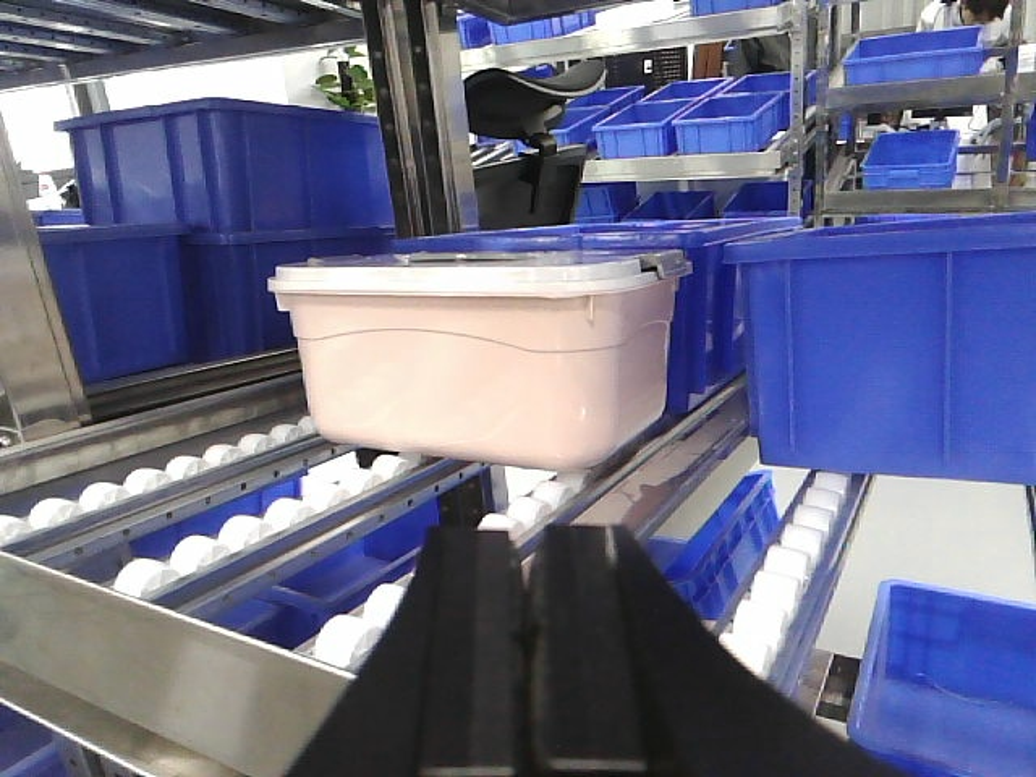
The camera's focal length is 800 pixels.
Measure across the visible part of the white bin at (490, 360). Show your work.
Actual span ≈ 30.1 cm
Endpoints: (301, 360), (667, 360)
Apparent span = 667 − 301 = 366 px
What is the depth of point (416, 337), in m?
0.603
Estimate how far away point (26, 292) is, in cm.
64.8
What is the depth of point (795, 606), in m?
0.420
